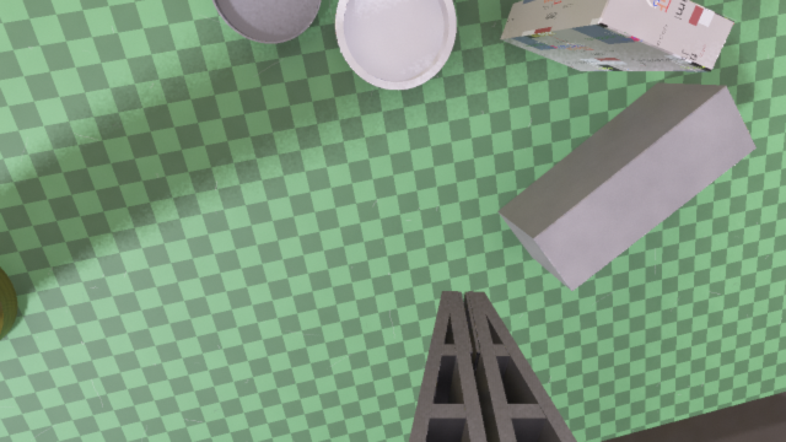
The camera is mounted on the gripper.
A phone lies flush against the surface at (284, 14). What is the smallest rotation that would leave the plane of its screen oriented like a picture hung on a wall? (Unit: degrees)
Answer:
90°
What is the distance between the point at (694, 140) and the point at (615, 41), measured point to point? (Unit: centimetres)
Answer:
11.9 cm
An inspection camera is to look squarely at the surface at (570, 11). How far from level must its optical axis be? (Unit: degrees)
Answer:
0°
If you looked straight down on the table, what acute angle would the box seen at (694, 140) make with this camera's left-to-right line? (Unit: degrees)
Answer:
39°
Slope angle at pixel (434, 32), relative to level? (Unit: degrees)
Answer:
0°
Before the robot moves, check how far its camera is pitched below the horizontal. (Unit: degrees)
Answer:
70°
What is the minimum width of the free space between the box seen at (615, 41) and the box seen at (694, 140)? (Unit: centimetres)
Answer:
4.7 cm
